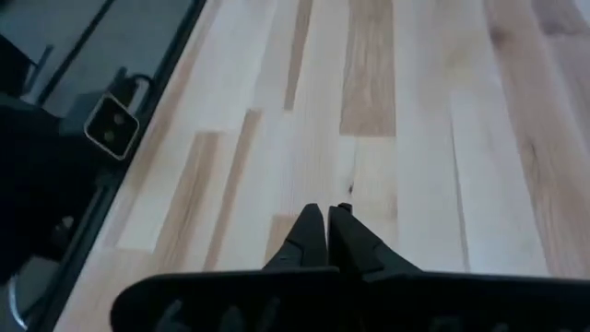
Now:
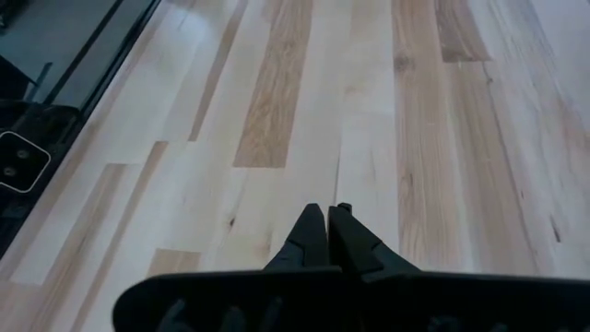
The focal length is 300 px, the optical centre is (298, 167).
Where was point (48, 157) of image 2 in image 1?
[137, 124]
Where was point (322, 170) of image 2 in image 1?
[436, 139]
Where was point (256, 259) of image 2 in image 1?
[385, 225]
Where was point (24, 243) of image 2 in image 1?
[123, 209]
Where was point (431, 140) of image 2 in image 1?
[546, 111]
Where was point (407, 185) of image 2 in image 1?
[529, 154]
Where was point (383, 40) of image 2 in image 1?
[474, 13]
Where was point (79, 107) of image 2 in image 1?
[153, 75]
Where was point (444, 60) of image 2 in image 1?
[545, 33]
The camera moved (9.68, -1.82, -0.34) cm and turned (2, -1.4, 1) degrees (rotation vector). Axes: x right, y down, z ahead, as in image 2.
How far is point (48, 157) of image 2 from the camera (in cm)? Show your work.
Same point in image 1: (137, 124)
Lens distortion: small
Without the rotation = (137, 124) rotated by (-2, 1.4, -1) degrees = (146, 138)
Disparity in x = 146 - 48 = 98 px
Pixels from centre = 146 - 298 = -152 px
Depth = (focal length × move right - pixels from centre × move ahead) / disparity = (300 × 9.68 - (-152) × (-0.34)) / 98 = (2904 - 51.68) / 98 = 2852.32 / 98 = 29.1 cm
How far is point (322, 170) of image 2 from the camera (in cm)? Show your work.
Same point in image 1: (436, 139)
Lens distortion: small
Without the rotation = (436, 139) rotated by (-2, 1.4, -1) degrees = (444, 147)
Disparity in x = 444 - 322 = 122 px
Pixels from centre = 444 - 298 = 146 px
Depth = (focal length × move right - pixels from centre × move ahead) / disparity = (300 × 9.68 - 146 × (-0.34)) / 122 = (2904 - (-49.64)) / 122 = 2953.64 / 122 = 24.2 cm
